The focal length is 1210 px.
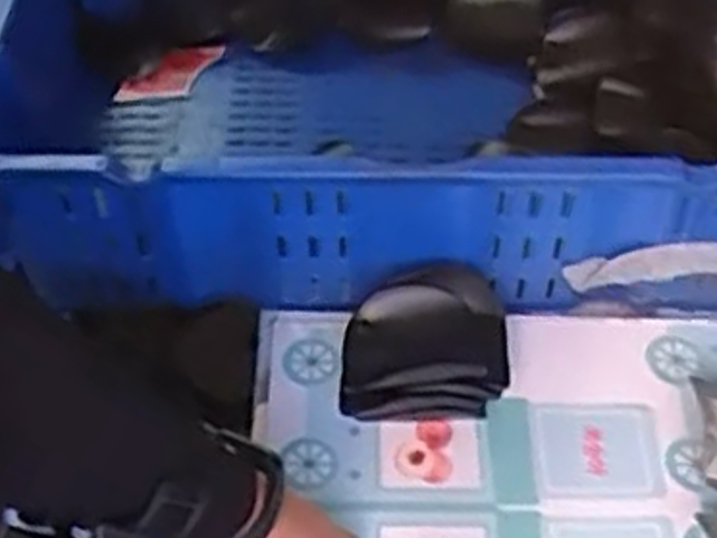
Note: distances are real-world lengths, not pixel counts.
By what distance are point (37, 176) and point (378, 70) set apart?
402mm

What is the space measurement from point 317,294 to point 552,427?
19.9 cm

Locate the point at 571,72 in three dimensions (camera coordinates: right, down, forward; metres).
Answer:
(0.187, -0.172, 1.053)

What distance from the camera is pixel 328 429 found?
33.64 inches

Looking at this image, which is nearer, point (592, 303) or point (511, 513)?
point (511, 513)

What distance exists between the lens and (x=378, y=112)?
1.073m

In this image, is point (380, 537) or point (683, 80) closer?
point (380, 537)

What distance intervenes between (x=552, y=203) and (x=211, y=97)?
41.4 centimetres

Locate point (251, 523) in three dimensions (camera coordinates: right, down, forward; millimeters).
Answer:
(-57, 136, 658)

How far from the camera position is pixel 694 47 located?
1006 mm

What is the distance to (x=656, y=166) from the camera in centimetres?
77.5

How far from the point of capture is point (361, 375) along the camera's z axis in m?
0.813

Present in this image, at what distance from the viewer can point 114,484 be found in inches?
22.09

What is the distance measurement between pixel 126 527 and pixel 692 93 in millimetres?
628

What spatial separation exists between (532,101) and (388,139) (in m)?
0.132

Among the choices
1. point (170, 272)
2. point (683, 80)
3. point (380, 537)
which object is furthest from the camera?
point (683, 80)

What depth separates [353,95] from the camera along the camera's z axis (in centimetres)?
109.0

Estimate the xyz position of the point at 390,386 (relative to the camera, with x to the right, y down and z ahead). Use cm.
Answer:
(2.1, 7.6, 78.8)

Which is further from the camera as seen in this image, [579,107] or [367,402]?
[579,107]

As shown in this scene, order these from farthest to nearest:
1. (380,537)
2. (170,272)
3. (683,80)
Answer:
(683,80) → (170,272) → (380,537)

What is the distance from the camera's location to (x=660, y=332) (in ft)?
2.962

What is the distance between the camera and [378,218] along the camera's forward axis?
2.765 feet

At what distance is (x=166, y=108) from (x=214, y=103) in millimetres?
50
